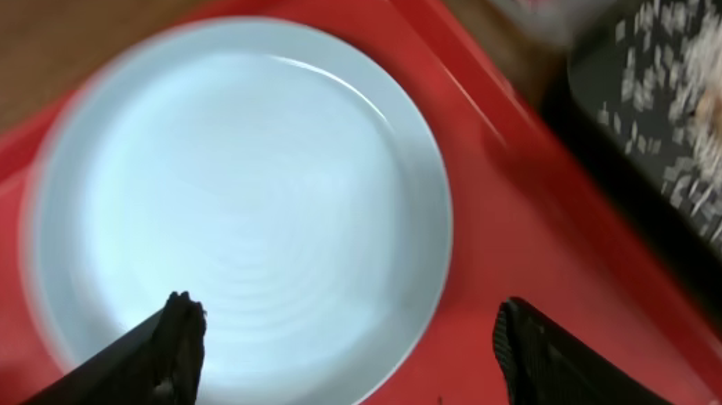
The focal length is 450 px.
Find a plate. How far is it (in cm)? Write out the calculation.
Pixel: (242, 187)
Opposite edges: (29, 214), (450, 214)
Size in pixels = 450 − 29 = 421 px
True size ≈ 18.9 cm
Distance = focal length × true size / size in pixels = 450 × 18.9 / 421 = 20.2 cm
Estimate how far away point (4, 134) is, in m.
0.223
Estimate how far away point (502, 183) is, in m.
0.221
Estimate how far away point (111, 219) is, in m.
0.206
